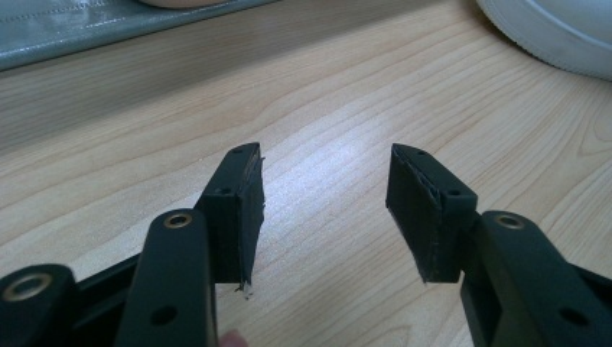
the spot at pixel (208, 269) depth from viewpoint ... 6.1 cm
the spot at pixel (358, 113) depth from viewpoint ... 18.1 cm
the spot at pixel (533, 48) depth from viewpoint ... 24.4 cm
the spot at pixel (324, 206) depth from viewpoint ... 14.9 cm
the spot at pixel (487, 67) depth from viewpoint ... 23.0 cm
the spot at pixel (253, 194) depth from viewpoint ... 9.3 cm
